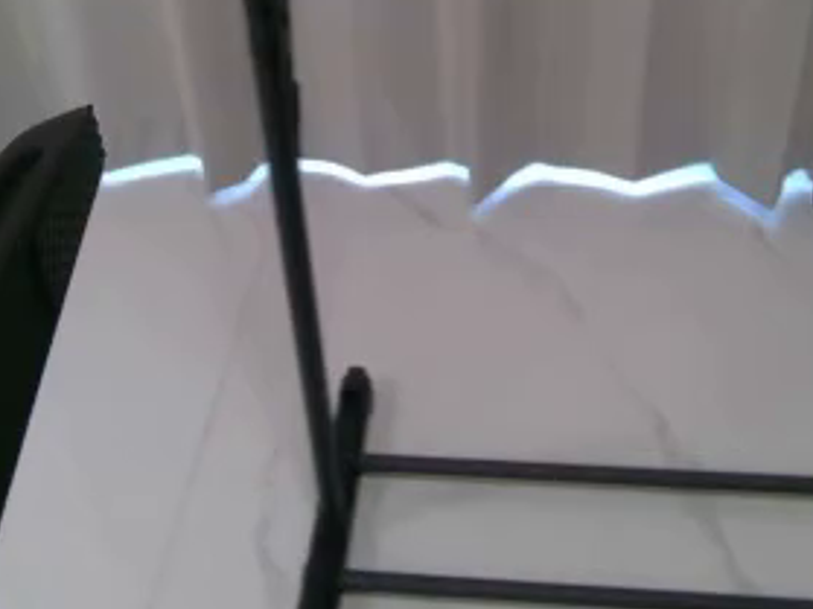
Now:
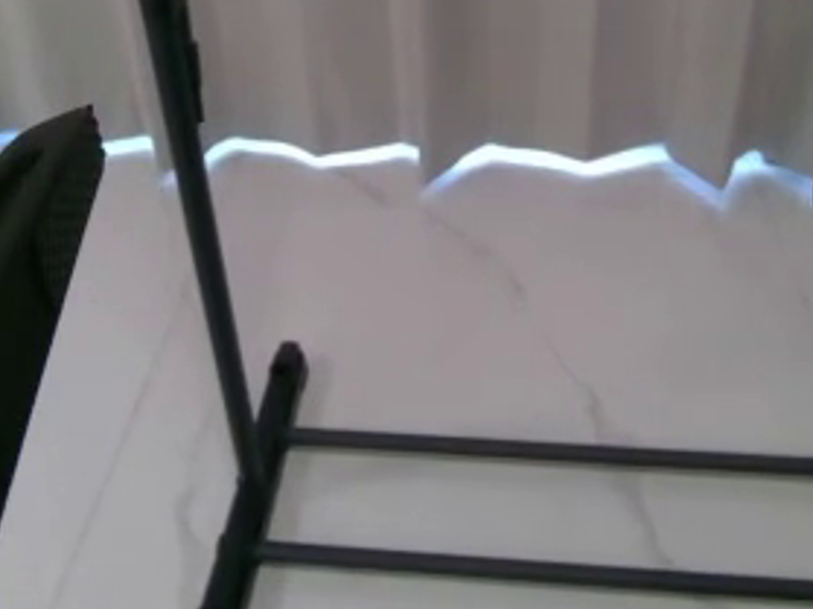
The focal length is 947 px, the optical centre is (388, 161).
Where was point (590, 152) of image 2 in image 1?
[638, 172]
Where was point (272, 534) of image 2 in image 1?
[352, 563]
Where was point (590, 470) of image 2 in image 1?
[663, 494]
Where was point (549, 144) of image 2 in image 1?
[597, 163]
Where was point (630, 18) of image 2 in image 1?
[681, 39]
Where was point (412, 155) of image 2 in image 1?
[461, 175]
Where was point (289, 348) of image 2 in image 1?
[357, 373]
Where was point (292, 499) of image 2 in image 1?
[369, 527]
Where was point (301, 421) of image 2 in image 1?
[371, 447]
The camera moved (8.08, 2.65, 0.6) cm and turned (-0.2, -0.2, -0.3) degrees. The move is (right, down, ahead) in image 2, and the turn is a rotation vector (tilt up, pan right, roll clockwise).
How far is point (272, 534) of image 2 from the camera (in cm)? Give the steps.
In image 1: (352, 563)
Lens distortion: small
With the camera's turn undone = (352, 563) rotated by (0.2, 0.2, 0.3) degrees = (353, 559)
Disparity in x = 353 - 272 = 81 px
Pixels from centre = 353 - 388 = -35 px
Depth = (focal length · move right - pixels from centre · move ahead) / disparity = (947 · 8.08 - (-35) · 0.6) / 81 = (7651.76 - (-21)) / 81 = 7672.76 / 81 = 94.7 cm
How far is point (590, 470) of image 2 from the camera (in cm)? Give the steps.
In image 1: (663, 494)
Lens distortion: small
With the camera's turn undone = (663, 494) rotated by (0.2, 0.2, 0.3) degrees = (665, 492)
Disparity in x = 665 - 590 = 75 px
Pixels from centre = 665 - 388 = 277 px
Depth = (focal length · move right - pixels from centre · move ahead) / disparity = (947 · 8.08 - 277 · 0.6) / 75 = (7651.76 - 166.2) / 75 = 7485.56 / 75 = 99.8 cm
